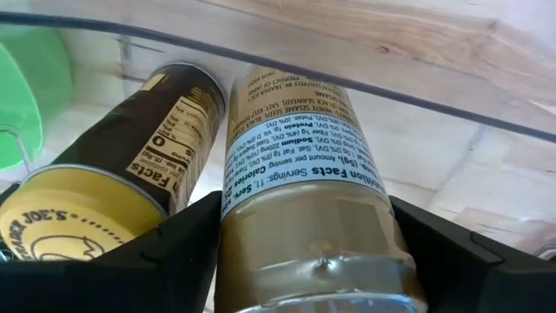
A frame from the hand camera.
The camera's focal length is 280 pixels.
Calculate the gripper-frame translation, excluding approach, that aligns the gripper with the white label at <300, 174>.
left 4 mm, up 23 mm
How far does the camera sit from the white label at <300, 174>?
around 81 mm
